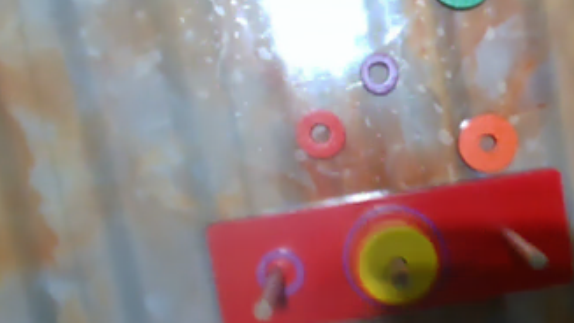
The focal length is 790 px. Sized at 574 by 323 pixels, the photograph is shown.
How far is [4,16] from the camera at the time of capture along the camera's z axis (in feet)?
1.353

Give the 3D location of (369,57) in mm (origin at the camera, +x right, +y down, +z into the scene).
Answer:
(41, -52, 393)

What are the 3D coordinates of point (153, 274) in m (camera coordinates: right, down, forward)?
(-0.067, 0.058, 0.413)

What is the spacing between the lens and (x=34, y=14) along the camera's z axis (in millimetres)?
411

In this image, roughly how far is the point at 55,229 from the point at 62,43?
0.092 meters

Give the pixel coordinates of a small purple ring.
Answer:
(279, 271)

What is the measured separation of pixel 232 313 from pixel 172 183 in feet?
0.236

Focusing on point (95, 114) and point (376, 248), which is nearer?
point (376, 248)

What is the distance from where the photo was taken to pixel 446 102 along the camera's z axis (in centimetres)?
39.6

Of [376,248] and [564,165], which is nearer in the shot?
[376,248]

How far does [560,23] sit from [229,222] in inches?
7.60

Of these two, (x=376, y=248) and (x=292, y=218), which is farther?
(x=292, y=218)

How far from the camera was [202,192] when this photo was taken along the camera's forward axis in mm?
409

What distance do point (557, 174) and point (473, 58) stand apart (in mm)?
72

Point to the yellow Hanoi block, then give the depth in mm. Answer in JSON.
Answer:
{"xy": [397, 264], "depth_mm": 360}

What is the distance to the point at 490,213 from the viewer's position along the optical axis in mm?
387

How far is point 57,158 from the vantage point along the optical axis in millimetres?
414

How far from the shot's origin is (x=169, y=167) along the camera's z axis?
410mm

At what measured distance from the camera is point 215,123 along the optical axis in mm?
407
